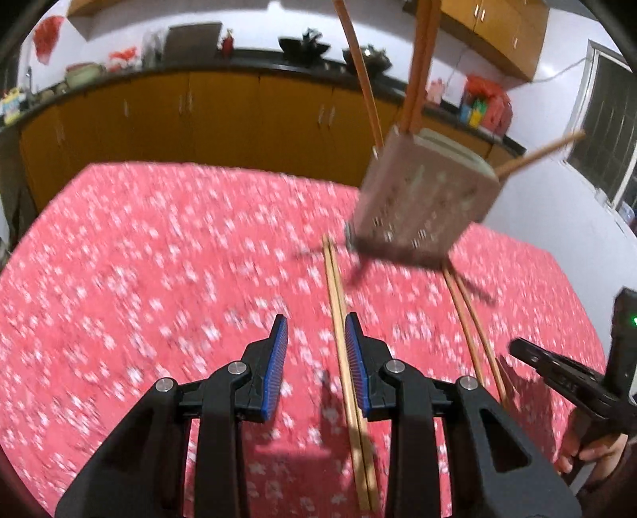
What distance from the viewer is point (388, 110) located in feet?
3.746

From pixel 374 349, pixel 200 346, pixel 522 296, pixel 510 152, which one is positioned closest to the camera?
pixel 374 349

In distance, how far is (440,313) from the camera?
0.242m

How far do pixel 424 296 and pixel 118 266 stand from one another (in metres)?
0.327

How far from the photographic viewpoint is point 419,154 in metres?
0.185

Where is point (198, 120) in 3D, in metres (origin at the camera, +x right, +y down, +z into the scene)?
(-0.642, -0.743, 1.057)

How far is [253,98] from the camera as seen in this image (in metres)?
1.029

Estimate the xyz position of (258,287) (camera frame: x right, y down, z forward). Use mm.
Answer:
(-52, 25, 214)

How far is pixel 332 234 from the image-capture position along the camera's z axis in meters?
0.291

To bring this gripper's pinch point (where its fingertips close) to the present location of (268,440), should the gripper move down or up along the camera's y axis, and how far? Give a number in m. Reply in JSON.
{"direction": "down", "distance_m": 0.085}

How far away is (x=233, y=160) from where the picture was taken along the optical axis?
50.21 inches

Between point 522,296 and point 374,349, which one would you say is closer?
point 374,349

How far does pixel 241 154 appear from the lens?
1254 mm

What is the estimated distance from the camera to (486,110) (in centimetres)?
131.8

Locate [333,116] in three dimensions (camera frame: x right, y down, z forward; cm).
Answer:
(8.5, -75.8, 115.5)

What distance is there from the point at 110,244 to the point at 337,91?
1.248 metres

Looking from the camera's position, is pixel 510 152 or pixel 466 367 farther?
pixel 510 152

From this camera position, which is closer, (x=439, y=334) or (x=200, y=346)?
(x=200, y=346)

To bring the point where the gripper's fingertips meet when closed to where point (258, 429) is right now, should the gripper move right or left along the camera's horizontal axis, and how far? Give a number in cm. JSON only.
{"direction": "left", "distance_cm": 3.9}

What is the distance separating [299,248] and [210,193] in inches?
5.68

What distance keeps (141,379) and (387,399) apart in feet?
0.550

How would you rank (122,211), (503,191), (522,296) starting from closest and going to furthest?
(122,211)
(522,296)
(503,191)

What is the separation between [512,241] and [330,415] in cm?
58.1

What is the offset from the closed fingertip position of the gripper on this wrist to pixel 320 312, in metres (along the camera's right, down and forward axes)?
(0.002, 0.012, 0.081)

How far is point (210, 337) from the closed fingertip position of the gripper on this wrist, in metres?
0.094

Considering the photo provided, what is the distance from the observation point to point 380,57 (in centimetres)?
105.7

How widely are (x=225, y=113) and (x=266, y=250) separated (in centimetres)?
119.0
